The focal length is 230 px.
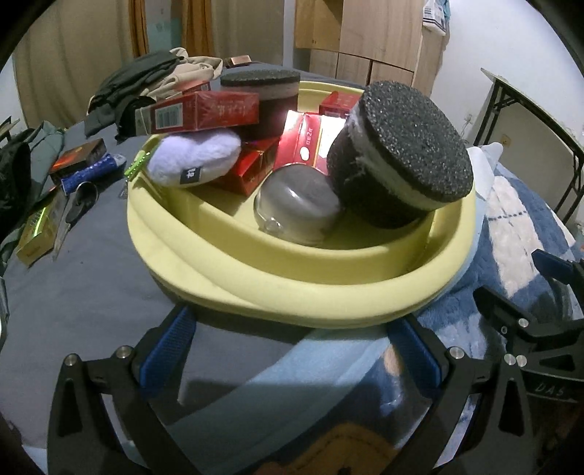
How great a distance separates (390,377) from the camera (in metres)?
0.086

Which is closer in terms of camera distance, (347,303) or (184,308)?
(347,303)

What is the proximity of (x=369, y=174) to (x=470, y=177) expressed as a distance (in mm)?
53

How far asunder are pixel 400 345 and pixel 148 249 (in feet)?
0.394

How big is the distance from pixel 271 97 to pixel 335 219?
0.100 m

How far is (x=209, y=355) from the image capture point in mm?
91

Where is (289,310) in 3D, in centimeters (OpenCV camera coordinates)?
(0.1, 2.2, 7.1)

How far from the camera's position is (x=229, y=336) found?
0.320 ft

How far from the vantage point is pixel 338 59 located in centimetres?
144.1

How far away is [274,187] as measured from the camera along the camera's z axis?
0.343ft

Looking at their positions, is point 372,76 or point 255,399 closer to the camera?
point 255,399

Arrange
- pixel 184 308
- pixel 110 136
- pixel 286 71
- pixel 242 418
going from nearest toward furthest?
pixel 242 418, pixel 184 308, pixel 286 71, pixel 110 136

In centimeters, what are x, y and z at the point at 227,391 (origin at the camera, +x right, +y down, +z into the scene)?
(-2.7, 6.7, 8.2)

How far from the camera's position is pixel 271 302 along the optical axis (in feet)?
0.234

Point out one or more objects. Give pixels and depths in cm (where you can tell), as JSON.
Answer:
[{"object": "dark box", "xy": [78, 159]}, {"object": "yellow box", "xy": [36, 234]}, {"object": "clear plastic dome", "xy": [295, 201]}, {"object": "blue tube", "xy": [91, 174]}, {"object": "yellow oval basin", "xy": [233, 267], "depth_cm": 7.6}]

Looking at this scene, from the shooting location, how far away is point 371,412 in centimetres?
7.4

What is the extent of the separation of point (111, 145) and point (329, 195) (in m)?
0.319

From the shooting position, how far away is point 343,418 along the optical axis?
0.073m
